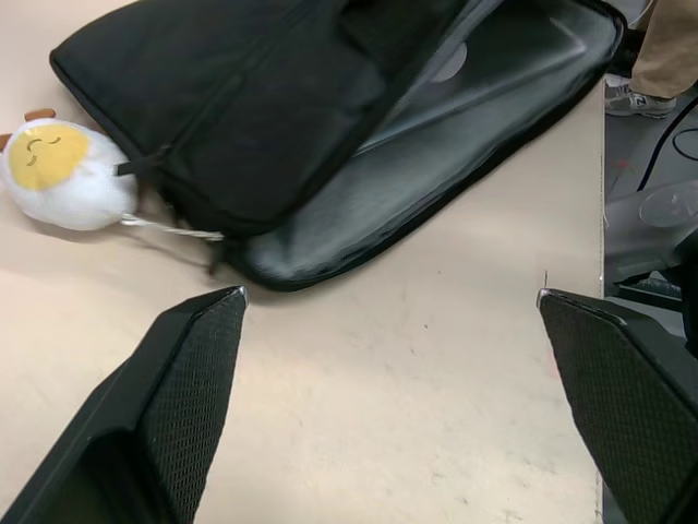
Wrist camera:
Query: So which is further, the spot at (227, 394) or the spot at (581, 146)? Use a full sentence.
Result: Depth comparison of the spot at (227, 394) and the spot at (581, 146): the farther is the spot at (581, 146).
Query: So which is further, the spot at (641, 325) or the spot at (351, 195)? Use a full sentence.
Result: Depth comparison of the spot at (641, 325) and the spot at (351, 195): the farther is the spot at (351, 195).
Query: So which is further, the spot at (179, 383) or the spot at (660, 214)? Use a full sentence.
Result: Depth comparison of the spot at (179, 383) and the spot at (660, 214): the farther is the spot at (660, 214).
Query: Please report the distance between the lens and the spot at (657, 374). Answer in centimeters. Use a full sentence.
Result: The estimated depth of the spot at (657, 374) from the camera is 6.5 cm.
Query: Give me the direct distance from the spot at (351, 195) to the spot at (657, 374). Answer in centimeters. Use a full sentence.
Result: Between the spot at (351, 195) and the spot at (657, 374), the distance is 21.5 cm.
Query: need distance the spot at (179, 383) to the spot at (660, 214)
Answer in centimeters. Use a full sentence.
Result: The Euclidean distance from the spot at (179, 383) to the spot at (660, 214) measures 48.8 cm.
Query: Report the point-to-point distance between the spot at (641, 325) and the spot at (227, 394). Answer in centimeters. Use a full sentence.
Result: As the crow flies, the spot at (641, 325) to the spot at (227, 394) is 7.9 cm.
